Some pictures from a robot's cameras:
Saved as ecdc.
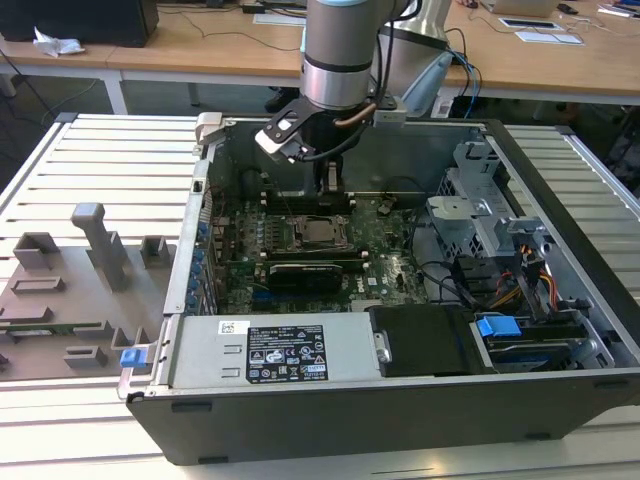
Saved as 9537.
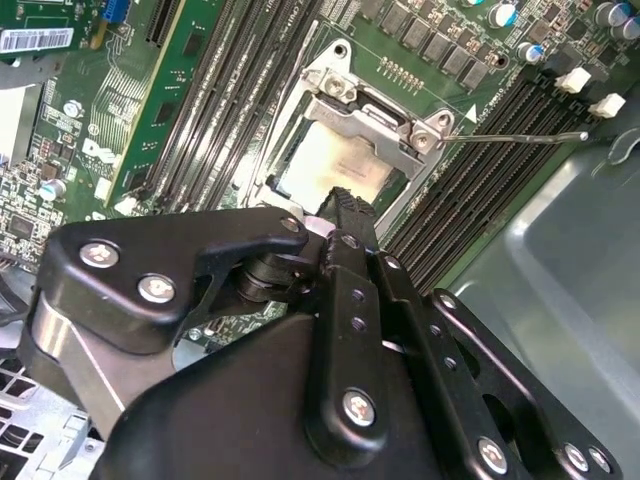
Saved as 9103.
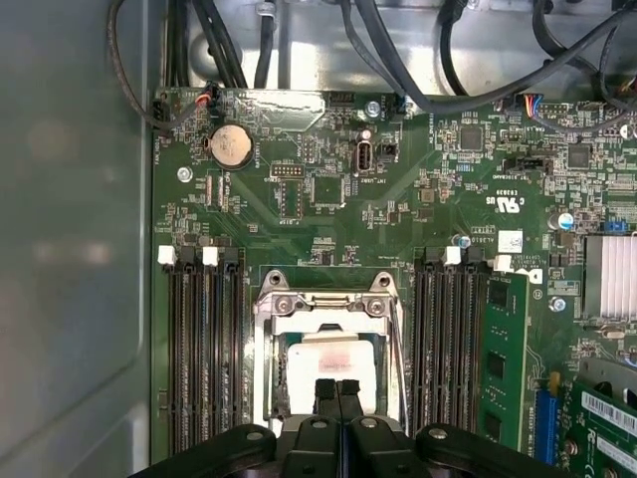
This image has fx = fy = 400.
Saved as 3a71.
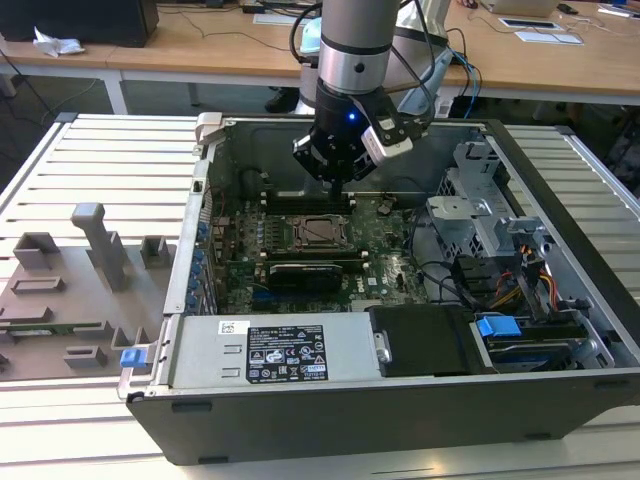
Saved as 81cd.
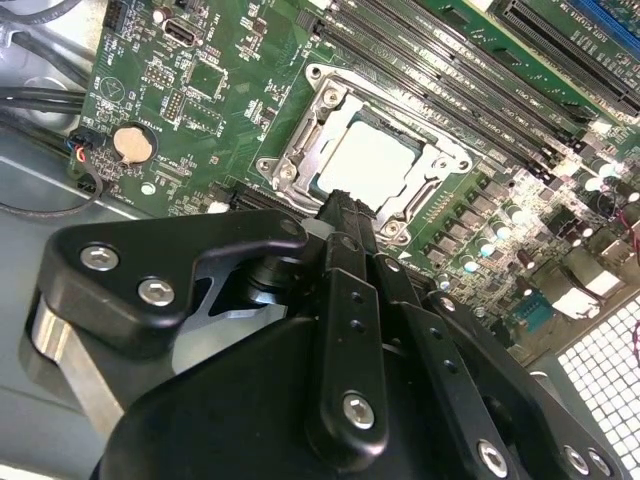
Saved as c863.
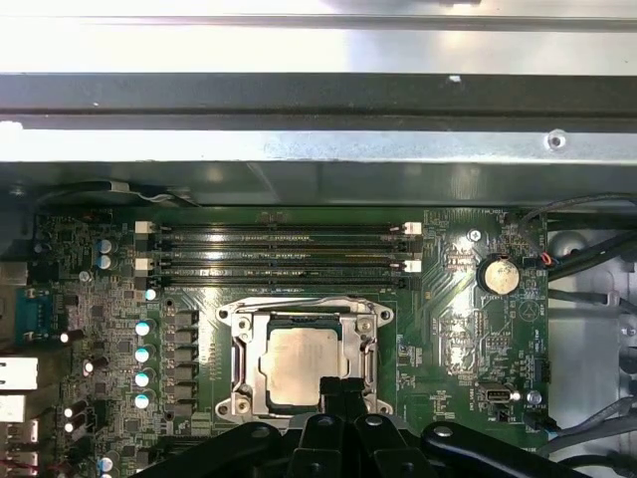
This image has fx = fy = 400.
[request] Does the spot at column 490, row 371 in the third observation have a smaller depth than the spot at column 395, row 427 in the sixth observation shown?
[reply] no
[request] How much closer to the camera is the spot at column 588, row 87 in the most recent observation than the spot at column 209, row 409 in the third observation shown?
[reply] 118 millimeters
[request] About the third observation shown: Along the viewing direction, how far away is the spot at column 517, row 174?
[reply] 205 millimeters
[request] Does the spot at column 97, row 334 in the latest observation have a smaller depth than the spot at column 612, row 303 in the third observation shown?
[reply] no
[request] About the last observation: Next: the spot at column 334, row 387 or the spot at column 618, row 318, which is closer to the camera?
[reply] the spot at column 334, row 387
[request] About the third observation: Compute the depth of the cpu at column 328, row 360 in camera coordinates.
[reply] 194 millimeters
